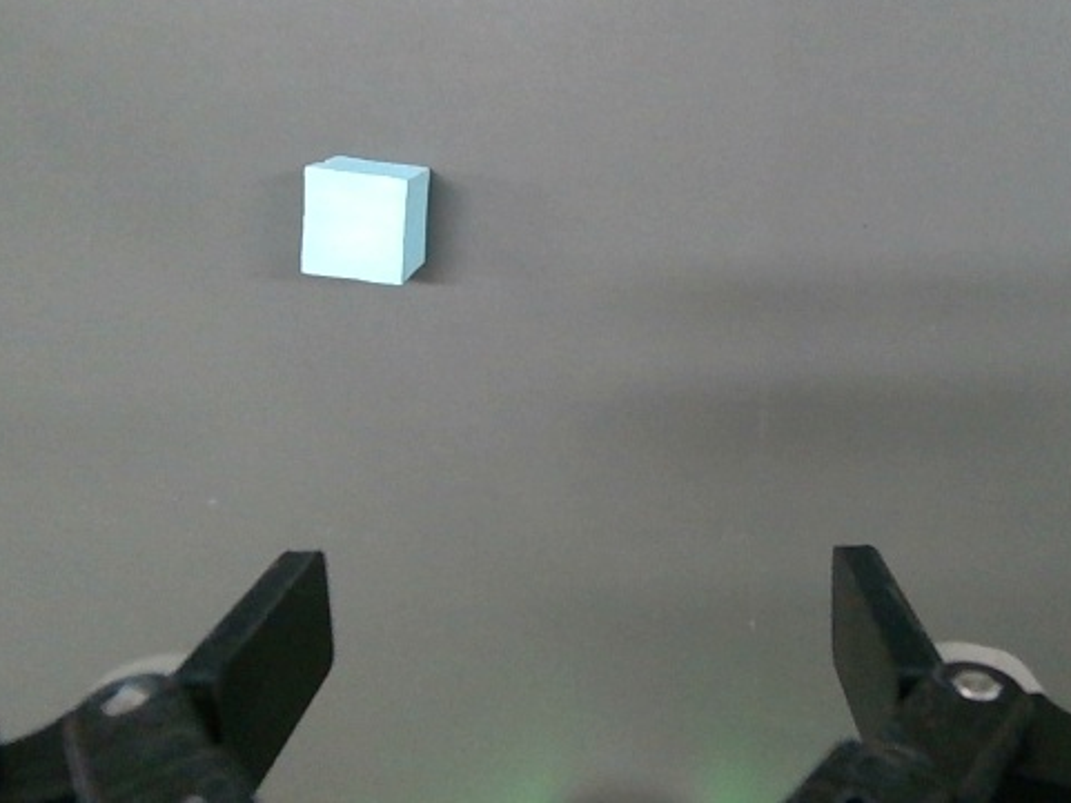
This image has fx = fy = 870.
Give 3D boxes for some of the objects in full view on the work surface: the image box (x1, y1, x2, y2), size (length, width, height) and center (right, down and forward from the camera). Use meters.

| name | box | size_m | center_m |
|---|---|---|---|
| light blue cube | [301, 156, 430, 285] | [0.067, 0.066, 0.056] | [-0.096, -0.112, 0.520] |

